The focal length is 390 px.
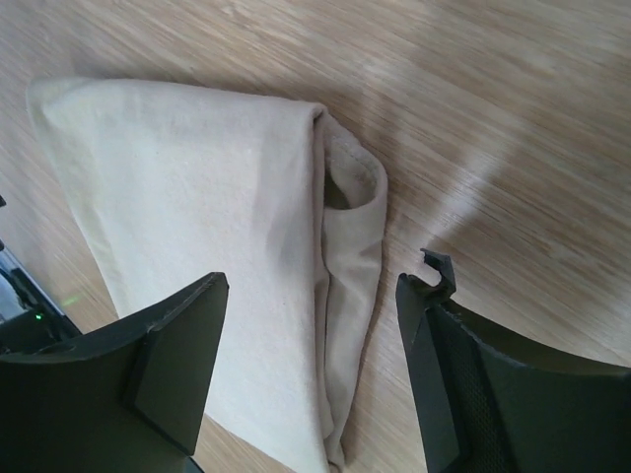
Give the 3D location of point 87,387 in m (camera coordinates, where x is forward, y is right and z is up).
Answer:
(0.061, -0.037, -0.024)

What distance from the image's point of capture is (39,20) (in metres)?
0.26

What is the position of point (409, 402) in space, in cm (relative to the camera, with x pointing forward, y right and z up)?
(19.4, 4.7, -8.4)

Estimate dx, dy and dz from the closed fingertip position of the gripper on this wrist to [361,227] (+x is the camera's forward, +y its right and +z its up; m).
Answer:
(0.001, 0.020, 0.021)

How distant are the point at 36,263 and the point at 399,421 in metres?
0.51

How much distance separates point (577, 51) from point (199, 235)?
6.76 inches

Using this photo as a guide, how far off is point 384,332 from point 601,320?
0.09 meters

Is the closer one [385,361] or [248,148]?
[248,148]

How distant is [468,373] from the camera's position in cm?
8.4

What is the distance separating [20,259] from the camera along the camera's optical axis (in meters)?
0.55

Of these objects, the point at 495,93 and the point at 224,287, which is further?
the point at 224,287

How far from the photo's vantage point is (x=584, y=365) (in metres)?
0.07

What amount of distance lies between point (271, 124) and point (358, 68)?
3.8 cm

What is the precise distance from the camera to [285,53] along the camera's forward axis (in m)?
0.16

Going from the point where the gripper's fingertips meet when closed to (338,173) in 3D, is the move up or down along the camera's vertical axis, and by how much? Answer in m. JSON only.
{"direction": "up", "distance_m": 0.042}

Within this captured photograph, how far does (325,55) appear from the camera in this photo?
14.8cm

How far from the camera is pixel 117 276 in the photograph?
0.970ft

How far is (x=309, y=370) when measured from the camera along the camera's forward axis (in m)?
0.18

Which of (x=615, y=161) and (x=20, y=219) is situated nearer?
(x=615, y=161)

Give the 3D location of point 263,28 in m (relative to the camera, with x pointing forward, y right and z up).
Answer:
(0.159, -0.022, 0.086)

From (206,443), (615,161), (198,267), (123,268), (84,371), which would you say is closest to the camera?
(84,371)

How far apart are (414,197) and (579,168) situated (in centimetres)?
5.4

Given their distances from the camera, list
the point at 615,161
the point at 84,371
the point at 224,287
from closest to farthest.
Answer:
the point at 84,371, the point at 615,161, the point at 224,287

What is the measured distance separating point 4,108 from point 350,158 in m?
0.39

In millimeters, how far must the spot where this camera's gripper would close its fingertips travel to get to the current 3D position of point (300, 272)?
12

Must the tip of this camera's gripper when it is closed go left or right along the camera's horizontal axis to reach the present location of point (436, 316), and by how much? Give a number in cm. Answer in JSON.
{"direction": "right", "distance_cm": 3.6}

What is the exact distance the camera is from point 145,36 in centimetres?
20.4
